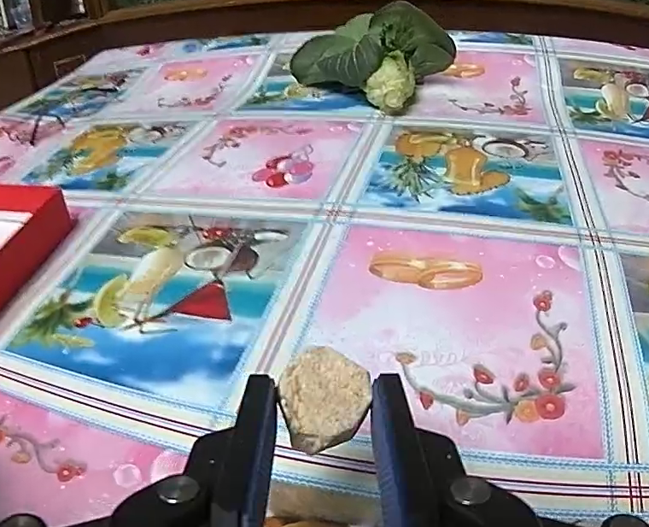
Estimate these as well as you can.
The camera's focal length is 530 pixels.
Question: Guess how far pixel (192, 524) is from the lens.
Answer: 6.9 cm, roughly.

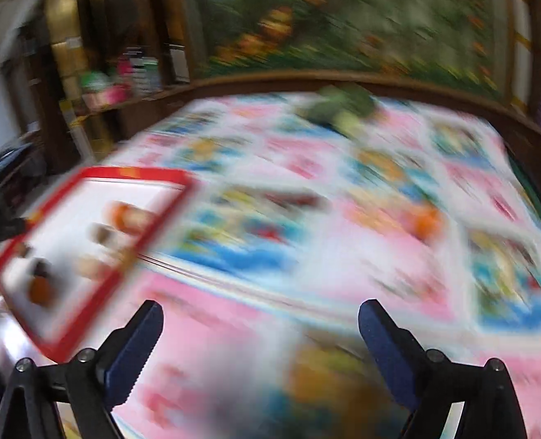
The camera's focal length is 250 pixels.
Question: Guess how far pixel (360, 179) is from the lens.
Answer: 29.7 cm, roughly.

